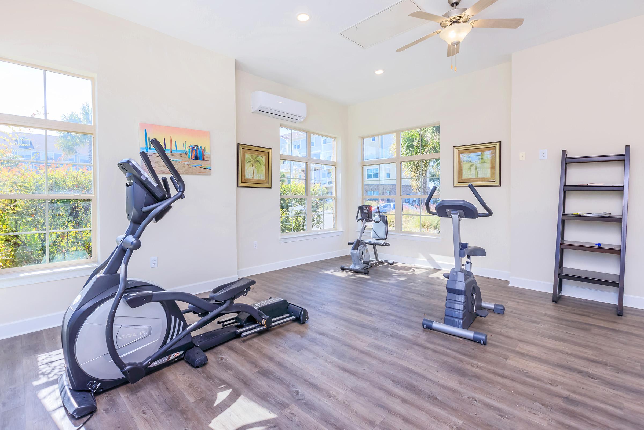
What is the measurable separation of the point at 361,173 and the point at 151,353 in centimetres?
511

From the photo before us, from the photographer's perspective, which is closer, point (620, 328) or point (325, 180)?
point (620, 328)

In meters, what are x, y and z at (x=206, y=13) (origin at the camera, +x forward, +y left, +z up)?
(3.15, 1.20, 2.09)

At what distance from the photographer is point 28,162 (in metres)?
2.86

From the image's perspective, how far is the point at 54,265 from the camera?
9.87 ft

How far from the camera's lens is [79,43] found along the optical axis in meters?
3.01

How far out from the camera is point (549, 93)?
3.83 metres

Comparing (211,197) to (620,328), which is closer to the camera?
(620,328)

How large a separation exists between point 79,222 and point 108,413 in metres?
2.19

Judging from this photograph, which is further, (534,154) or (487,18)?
(534,154)

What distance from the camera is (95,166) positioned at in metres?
3.20

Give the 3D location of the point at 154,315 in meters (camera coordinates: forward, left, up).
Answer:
(2.10, 1.16, -0.69)

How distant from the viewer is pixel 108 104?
10.4 feet

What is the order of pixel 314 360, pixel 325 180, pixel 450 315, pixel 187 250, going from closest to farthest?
pixel 314 360, pixel 450 315, pixel 187 250, pixel 325 180

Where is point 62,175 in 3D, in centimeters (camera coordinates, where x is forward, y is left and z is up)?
(304, 260, 39)

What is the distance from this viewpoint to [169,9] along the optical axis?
10.1ft

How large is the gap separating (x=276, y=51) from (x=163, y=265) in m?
3.06

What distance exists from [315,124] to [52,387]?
506 centimetres

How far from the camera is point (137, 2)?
2.97 meters

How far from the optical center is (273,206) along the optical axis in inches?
202

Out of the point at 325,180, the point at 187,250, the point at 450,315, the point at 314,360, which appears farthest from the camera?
the point at 325,180

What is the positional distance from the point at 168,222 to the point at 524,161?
4635mm

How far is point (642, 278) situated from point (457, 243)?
89.7 inches
